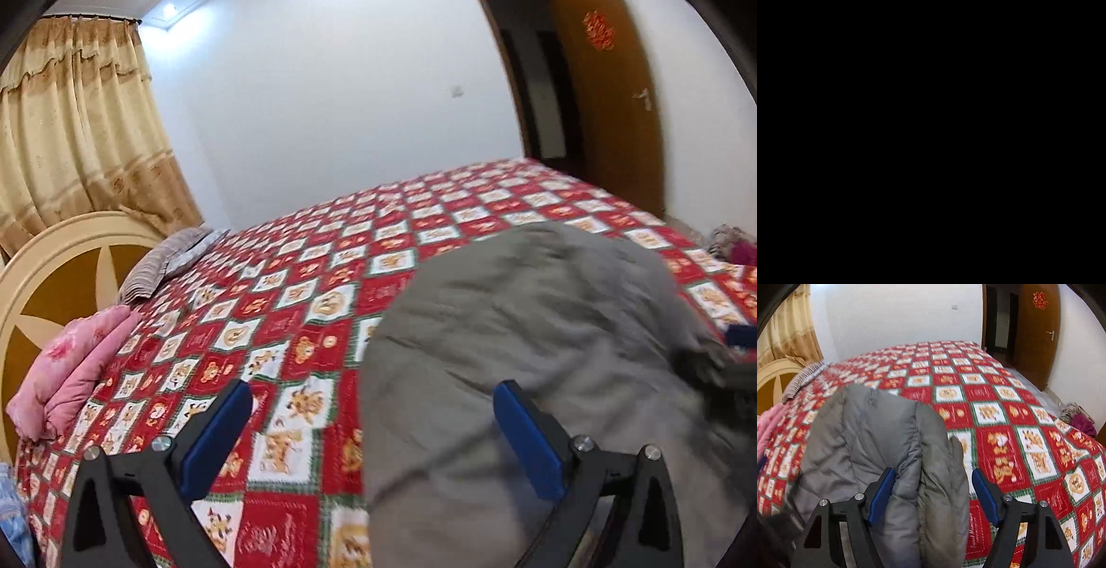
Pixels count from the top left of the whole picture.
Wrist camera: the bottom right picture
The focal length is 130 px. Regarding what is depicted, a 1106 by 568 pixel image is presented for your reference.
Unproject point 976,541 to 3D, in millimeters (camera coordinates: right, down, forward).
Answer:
(62, 153, 138)

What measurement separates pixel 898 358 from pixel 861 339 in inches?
64.45

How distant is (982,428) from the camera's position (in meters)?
0.28

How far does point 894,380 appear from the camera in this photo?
1.498 ft

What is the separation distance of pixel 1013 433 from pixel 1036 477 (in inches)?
4.44

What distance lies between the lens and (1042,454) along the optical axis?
21.5cm

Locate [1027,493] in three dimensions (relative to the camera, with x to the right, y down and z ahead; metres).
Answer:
(0.161, 0.102, 0.170)

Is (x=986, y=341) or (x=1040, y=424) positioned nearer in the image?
(x=1040, y=424)

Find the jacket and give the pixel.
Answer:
(870, 437)

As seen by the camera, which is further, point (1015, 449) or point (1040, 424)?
point (1040, 424)

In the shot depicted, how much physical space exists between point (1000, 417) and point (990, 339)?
3.77 m

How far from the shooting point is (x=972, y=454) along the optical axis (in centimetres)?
23.8

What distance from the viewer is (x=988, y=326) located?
2419 mm

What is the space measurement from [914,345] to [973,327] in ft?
4.29

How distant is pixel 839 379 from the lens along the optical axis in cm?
60.6

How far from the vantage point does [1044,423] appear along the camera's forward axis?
0.900 feet

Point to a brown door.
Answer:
(1038,338)

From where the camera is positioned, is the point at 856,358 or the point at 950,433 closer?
the point at 950,433

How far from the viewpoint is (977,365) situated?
51.1 cm
